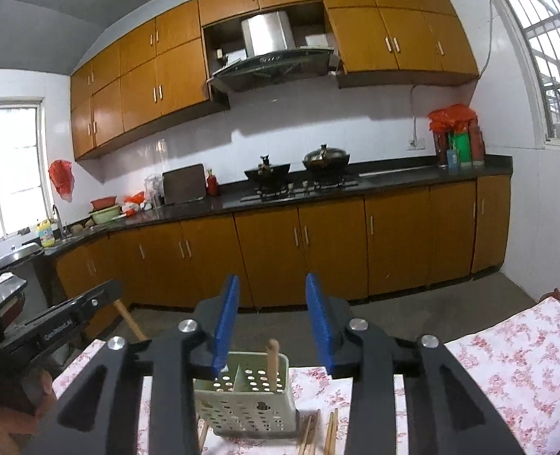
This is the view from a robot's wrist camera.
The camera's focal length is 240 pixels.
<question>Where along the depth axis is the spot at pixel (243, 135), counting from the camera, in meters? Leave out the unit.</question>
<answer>1.80</answer>
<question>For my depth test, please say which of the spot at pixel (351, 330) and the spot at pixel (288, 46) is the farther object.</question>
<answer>spot at pixel (288, 46)</answer>
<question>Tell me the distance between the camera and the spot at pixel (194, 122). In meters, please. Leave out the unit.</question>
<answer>1.82</answer>
